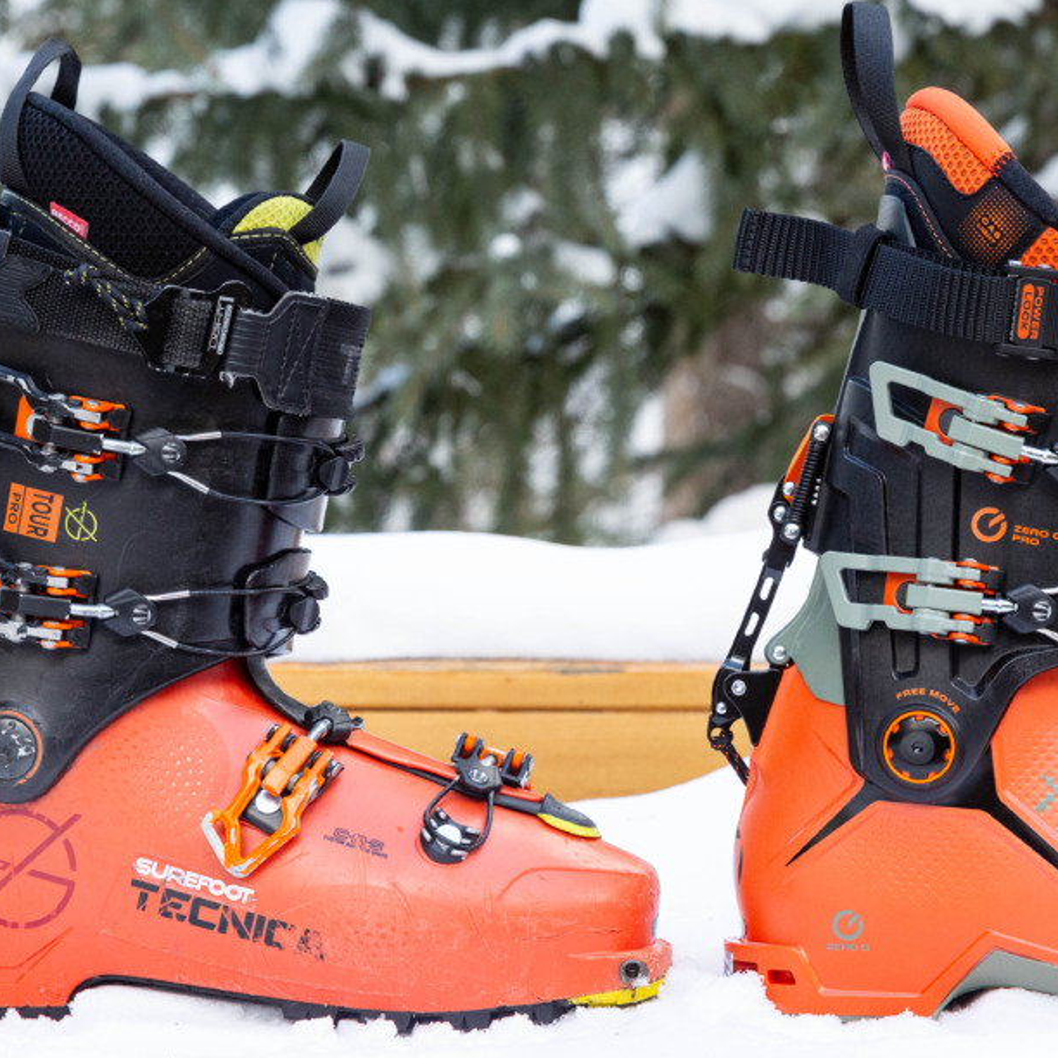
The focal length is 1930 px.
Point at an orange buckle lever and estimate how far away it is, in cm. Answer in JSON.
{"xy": [45, 426], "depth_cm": 74.1}
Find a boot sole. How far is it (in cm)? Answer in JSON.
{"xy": [287, 1007], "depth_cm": 73.9}
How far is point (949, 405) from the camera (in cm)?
74.8
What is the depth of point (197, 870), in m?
0.742
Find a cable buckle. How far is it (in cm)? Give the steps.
Pixel: (917, 595)
Endpoints: (820, 579), (1012, 609)
Size in the image = √((1012 − 820)² + (609 − 579)²) = 194 px
True size ≈ 7.6 cm
Distance = focal length × true size ÷ size in the image = 1930 × 7.6 ÷ 194 = 75.6 cm
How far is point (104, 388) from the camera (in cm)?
74.6
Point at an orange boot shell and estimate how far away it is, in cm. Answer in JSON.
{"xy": [210, 918], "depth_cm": 73.8}
